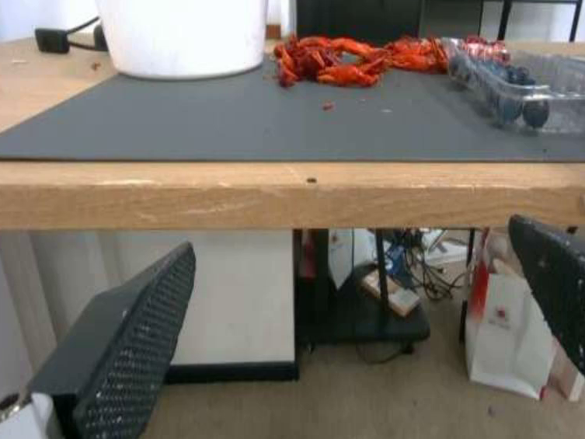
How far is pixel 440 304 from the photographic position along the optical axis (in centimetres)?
139.7

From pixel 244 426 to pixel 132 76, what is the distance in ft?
2.655

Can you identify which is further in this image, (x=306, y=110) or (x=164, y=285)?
(x=306, y=110)

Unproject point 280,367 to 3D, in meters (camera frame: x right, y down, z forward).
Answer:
(-0.036, 0.329, 1.142)

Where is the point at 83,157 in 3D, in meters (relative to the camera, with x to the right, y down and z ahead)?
(-0.134, -0.030, 0.252)

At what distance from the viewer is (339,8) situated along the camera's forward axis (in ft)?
2.178

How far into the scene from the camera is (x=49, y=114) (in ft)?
1.078

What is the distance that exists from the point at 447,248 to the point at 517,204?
1.571 m

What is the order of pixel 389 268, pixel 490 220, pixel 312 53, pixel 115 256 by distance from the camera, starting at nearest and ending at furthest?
pixel 490 220, pixel 312 53, pixel 115 256, pixel 389 268

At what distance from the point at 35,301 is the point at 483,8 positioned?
116.73 inches

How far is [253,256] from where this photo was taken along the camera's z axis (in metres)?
1.019

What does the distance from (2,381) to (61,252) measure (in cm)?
24.1

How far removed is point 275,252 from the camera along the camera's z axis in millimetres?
1015

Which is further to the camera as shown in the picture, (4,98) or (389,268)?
(389,268)

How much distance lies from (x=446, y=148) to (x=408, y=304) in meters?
1.052

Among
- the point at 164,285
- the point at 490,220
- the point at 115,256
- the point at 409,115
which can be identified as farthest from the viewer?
the point at 115,256

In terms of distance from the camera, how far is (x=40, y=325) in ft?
3.030

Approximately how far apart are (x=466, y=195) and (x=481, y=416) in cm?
101.7

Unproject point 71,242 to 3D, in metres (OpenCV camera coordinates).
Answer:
(-0.551, 0.043, 0.984)

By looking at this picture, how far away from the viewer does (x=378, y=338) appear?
1.185 metres

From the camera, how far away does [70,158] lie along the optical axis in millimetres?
249

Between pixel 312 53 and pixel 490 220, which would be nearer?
pixel 490 220

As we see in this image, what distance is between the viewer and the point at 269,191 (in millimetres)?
223
